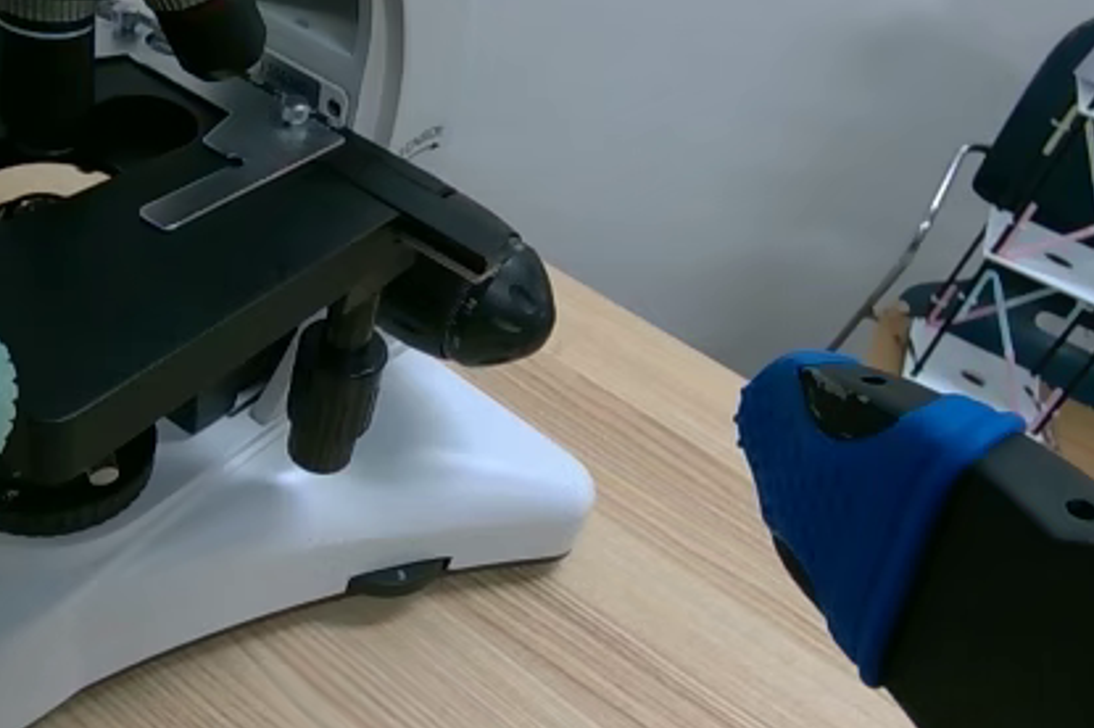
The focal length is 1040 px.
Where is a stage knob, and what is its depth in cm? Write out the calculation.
Position in the image: (338, 386)
Edges: (294, 370), (379, 391)
Size in pixels = √((379 − 294)² + (391 − 370)²) = 88 px
Actual size ≈ 2.6 cm
Distance from the camera = focal length × actual size ÷ size in pixels = 1040 × 2.6 ÷ 88 = 30.7 cm
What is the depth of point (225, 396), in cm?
35.3
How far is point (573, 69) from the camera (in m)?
1.29
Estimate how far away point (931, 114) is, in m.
1.24
